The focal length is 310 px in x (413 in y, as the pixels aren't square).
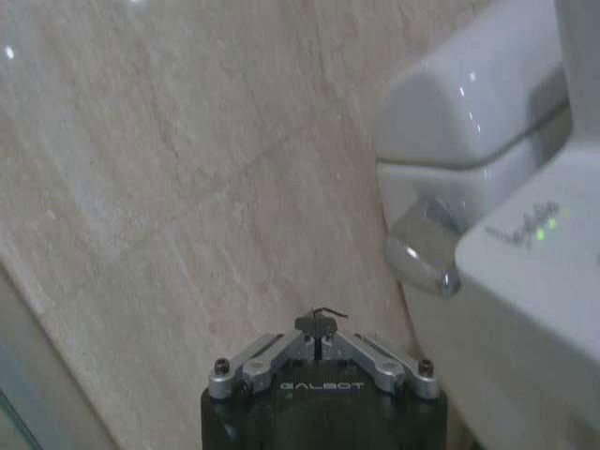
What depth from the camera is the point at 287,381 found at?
12.1 cm

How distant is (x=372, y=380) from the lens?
12.5 centimetres

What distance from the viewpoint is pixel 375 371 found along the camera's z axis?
123mm

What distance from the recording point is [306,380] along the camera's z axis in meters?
0.122

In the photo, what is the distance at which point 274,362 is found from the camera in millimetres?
129

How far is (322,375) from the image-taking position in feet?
0.411

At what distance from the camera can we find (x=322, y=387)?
0.382ft

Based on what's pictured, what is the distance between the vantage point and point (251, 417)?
0.104 metres
